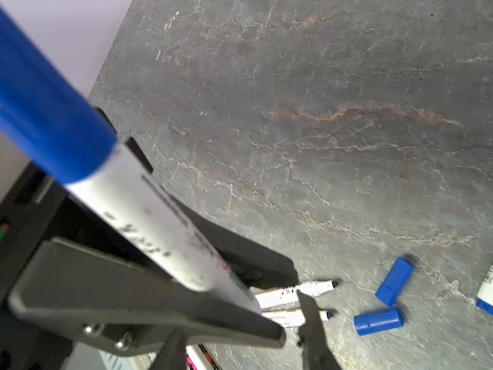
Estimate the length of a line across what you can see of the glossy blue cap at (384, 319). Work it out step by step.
Physical span ≈ 3.4 cm
Opposite edges: (355, 326), (401, 316)
Span in pixels = √((401 − 355)² + (326 − 316)²) = 47 px
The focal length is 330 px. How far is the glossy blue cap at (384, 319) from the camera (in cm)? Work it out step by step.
Distance from the camera = focal length × physical span / span in pixels = 330 × 3.4 / 47 = 23.9 cm
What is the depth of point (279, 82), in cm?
37.1
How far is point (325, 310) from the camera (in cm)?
28.5
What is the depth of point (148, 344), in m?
0.130
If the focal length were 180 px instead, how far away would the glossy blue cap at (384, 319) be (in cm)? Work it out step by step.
Distance from the camera = focal length × physical span / span in pixels = 180 × 3.4 / 47 = 13.0 cm
